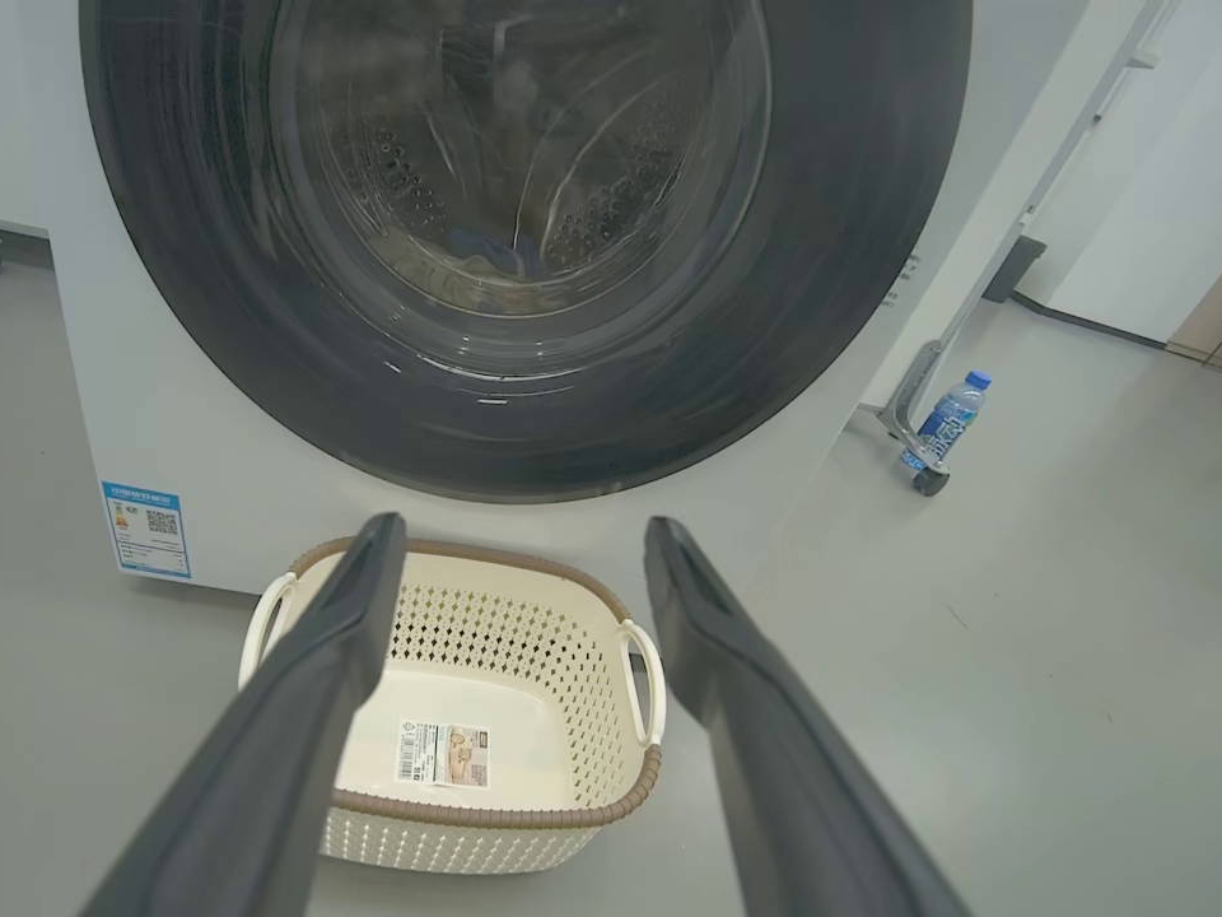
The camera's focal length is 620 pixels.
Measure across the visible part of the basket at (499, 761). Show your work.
Actual span ≈ 23.7 cm
Endpoints: (476, 873), (543, 560)
Apparent span = √((543 - 476)² + (873 - 560)²) = 320 px
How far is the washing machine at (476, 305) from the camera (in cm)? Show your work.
Actual span ≈ 59.0 cm
Endpoints: (63, 305), (912, 305)
Apparent span = 912 - 63 = 849 px
Depth = focal length × actual span / apparent span = 620 × 59.0 / 849 = 43.1 cm
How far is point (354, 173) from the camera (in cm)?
40.7
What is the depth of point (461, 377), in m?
0.45
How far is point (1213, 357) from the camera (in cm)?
282.5
